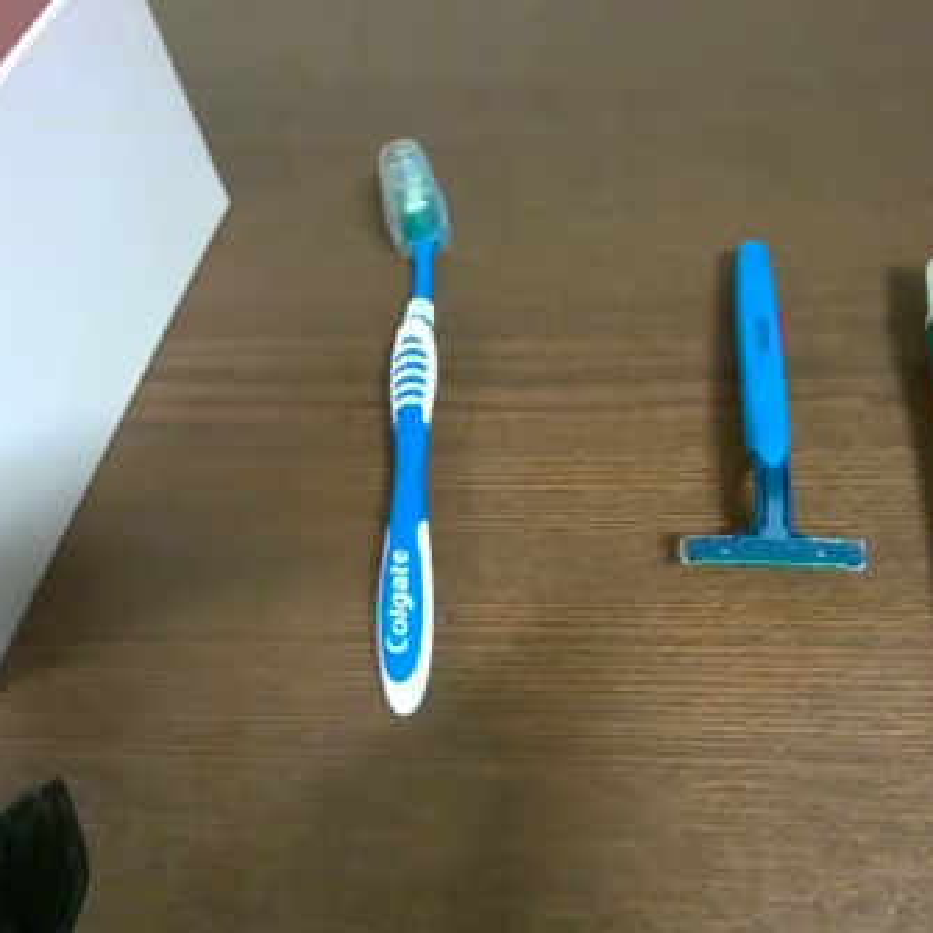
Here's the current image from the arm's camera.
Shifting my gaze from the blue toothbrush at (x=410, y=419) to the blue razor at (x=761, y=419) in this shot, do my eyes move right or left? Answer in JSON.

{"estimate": "right"}

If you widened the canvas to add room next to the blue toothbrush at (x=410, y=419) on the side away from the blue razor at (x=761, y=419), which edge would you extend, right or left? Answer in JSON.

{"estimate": "left"}

